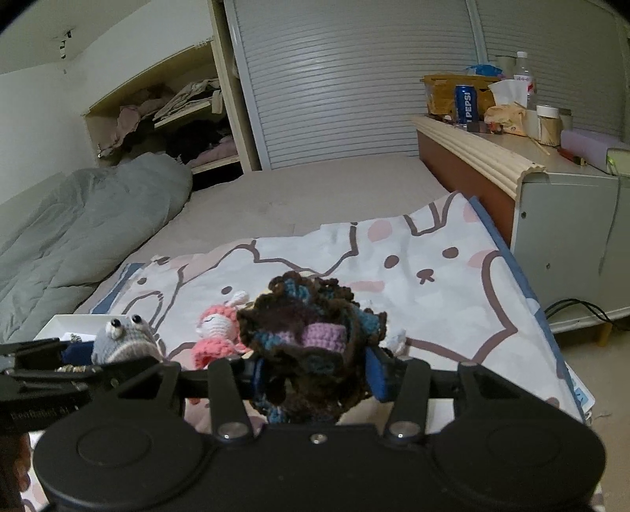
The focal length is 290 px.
Q1. Say the depth of the point at (487, 274). (in cm) Round it. Answer in JSON.
A1. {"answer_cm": 31}

Q2. Where in the image can you see a grey duvet? Answer in JSON.
A2. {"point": [83, 229]}

